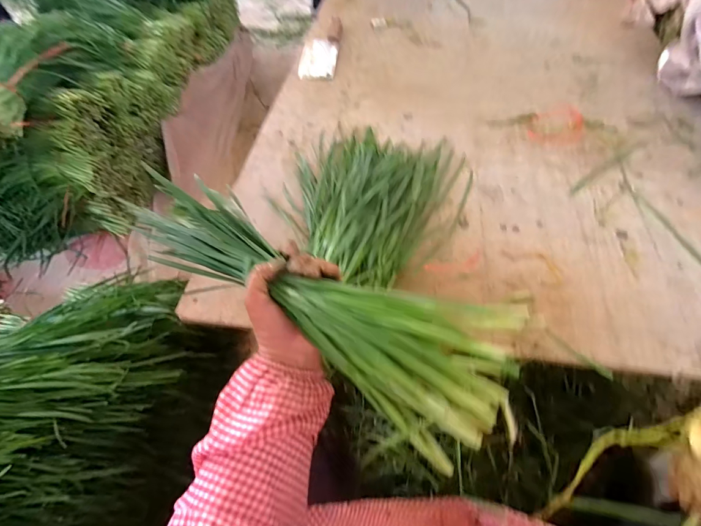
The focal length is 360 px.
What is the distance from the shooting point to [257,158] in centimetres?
72.2

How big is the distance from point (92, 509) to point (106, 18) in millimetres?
1357

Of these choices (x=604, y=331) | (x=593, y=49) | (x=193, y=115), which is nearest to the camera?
(x=604, y=331)

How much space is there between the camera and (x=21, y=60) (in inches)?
35.75

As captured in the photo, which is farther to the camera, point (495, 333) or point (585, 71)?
point (585, 71)

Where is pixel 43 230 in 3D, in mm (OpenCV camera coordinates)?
(-917, -98, 1077)

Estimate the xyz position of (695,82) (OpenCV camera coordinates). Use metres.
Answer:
(0.663, -0.347, 0.694)

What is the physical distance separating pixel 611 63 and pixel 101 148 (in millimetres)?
1294

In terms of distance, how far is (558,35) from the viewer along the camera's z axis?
93.0cm

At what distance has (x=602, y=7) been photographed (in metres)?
0.987

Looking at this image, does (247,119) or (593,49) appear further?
(247,119)

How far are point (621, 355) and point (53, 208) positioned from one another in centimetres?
138.0

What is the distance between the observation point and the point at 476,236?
584 mm

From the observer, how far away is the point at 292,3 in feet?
6.678

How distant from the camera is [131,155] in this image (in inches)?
42.93

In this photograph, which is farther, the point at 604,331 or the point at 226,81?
the point at 226,81

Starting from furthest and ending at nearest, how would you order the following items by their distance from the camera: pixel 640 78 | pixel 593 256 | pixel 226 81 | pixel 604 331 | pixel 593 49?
pixel 226 81 > pixel 593 49 > pixel 640 78 > pixel 593 256 > pixel 604 331

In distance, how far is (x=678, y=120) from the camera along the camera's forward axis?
696 millimetres

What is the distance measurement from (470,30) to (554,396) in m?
0.944

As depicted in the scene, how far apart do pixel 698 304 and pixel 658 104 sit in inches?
18.69

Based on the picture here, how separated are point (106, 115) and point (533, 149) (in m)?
1.071

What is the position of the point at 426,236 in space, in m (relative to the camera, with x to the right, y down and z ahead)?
(0.123, -0.043, 0.581)

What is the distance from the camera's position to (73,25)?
1.023 meters
